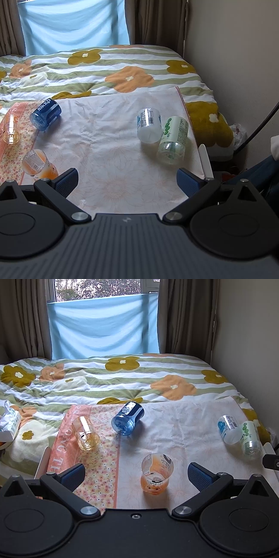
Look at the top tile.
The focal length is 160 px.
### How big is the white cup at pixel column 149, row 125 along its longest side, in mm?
91 millimeters

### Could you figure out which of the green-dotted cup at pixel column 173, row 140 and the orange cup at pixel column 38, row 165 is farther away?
the green-dotted cup

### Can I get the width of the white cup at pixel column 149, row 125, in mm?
58 millimeters

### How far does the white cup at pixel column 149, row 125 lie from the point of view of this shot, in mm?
366 millimeters

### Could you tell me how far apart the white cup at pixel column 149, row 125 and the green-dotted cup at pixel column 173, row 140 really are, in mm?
67 millimeters

